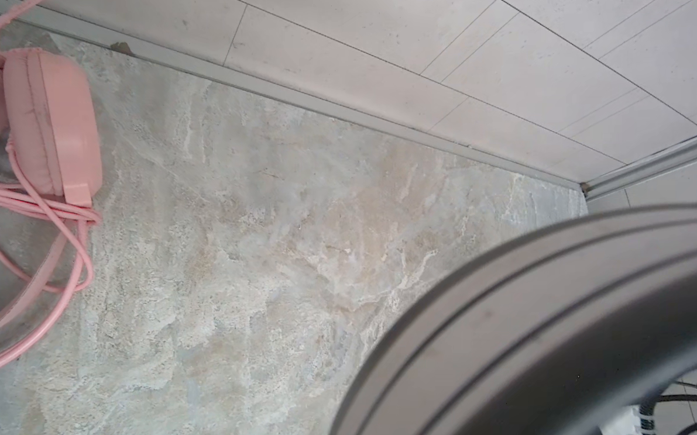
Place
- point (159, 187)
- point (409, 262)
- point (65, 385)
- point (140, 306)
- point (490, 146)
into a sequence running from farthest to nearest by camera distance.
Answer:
1. point (490, 146)
2. point (409, 262)
3. point (159, 187)
4. point (140, 306)
5. point (65, 385)

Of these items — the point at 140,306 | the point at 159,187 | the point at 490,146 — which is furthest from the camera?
the point at 490,146

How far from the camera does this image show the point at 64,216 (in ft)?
0.85

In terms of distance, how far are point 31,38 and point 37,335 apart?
10.18 inches

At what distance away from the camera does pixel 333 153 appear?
501mm

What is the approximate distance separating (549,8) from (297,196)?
0.34 metres

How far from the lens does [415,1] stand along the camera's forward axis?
0.43m

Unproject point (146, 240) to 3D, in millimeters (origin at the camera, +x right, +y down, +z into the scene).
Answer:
(-185, 20, 343)

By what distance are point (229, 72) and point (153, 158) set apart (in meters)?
0.14

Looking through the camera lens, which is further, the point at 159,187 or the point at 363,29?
the point at 363,29

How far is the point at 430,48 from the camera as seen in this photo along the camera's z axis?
1.626ft

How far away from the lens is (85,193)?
0.879 ft

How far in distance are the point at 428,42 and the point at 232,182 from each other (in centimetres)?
28.2

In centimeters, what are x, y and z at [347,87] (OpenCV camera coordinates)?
(-0.5, -16.3, 54.0)

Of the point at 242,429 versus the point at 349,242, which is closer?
the point at 242,429

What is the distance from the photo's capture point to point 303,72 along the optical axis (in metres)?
0.51

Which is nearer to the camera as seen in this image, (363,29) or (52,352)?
(52,352)

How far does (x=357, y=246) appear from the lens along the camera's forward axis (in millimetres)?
476

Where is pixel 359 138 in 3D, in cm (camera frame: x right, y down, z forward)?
(1.1, -9.7, 53.5)

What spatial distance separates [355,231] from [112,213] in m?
0.26

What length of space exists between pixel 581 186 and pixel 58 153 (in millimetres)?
943

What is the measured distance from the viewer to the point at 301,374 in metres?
0.39

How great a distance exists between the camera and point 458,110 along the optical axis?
61.6 cm
